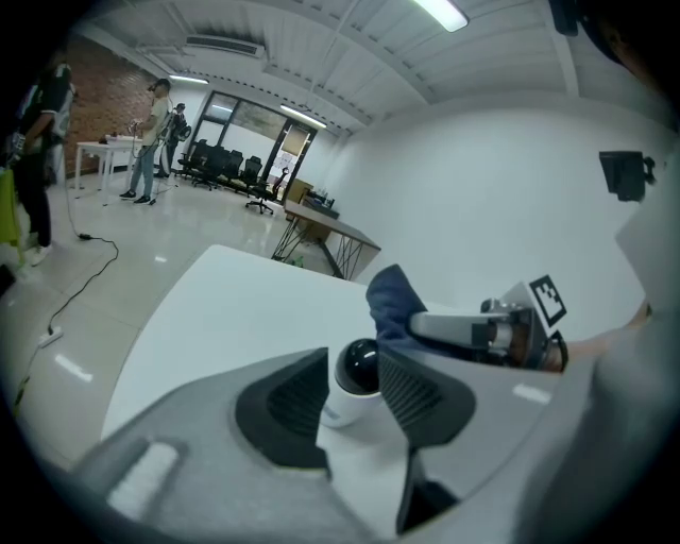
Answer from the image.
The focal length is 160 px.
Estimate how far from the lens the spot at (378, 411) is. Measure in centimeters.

18.3 cm, roughly.

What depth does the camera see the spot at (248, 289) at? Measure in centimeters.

27.7 cm from the camera.

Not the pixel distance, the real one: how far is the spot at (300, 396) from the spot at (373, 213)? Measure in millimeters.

Just about 2087 mm.

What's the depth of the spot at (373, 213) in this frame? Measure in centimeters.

Maybe 196.5 cm.

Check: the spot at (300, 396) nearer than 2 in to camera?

nope

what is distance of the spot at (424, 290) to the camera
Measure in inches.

Approximately 45.4 in.

